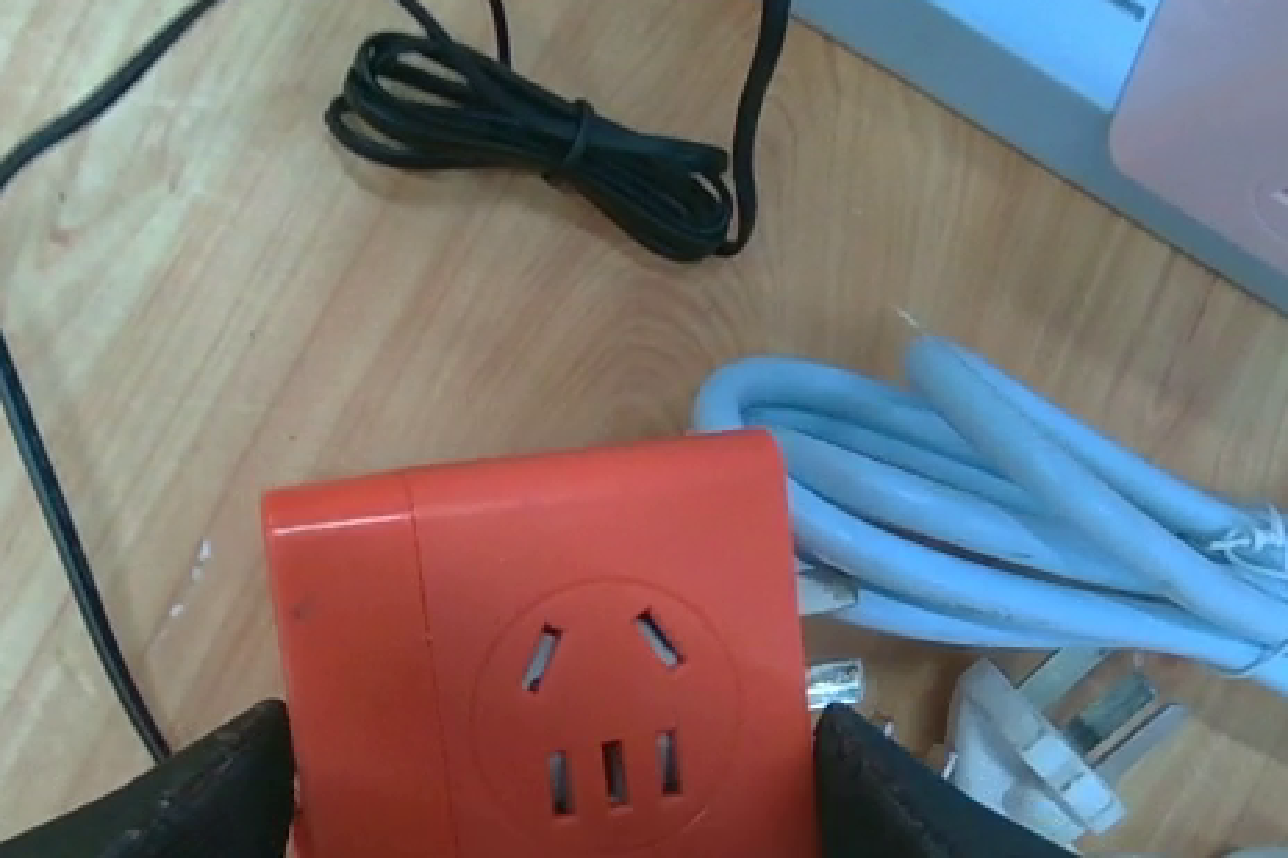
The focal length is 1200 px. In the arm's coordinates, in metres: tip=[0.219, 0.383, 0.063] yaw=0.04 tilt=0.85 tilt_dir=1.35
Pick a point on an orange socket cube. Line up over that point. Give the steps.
Orange socket cube: at (528, 648)
Going straight down, the gripper lands at: (552, 730)
Offset right in the picture: about -0.008 m
Offset up in the picture: about 0.013 m
Picture right, in the arm's axes = (cos(yaw), sin(yaw)) = (cos(0.04), sin(0.04)) = (0.999, 0.040)
Picture up, in the arm's axes = (-sin(yaw), cos(yaw)) = (-0.040, 0.999)
Move = offset right * picture right + offset up * picture up = -0.008 * (0.999, 0.040) + 0.013 * (-0.040, 0.999) = (-0.009, 0.013) m
Target = tip + move = (0.219, 0.383) + (-0.009, 0.013) = (0.210, 0.396) m
Distance to move = sqrt((-0.009)^2 + 0.013^2) = 0.016 m
Lined up to begin with (within 0.02 m)? 0.016 < 0.02, so yes
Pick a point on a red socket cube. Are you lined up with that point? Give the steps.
Red socket cube: at (545, 723)
Going straight down, the gripper lands at: (552, 730)
Offset right in the picture: about -0.007 m
Offset up in the picture: about 0.006 m
Picture right, in the arm's axes = (cos(yaw), sin(yaw)) = (cos(0.04), sin(0.04)) = (0.999, 0.040)
Picture up, in the arm's axes = (-sin(yaw), cos(yaw)) = (-0.040, 0.999)
Move = offset right * picture right + offset up * picture up = -0.007 * (0.999, 0.040) + 0.006 * (-0.040, 0.999) = (-0.007, 0.006) m
Target = tip + move = (0.219, 0.383) + (-0.007, 0.006) = (0.212, 0.389) m
Distance to move = sqrt((-0.007)^2 + 0.006^2) = 0.009 m
Lined up (within 0.02 m)? 0.009 < 0.02, so yes
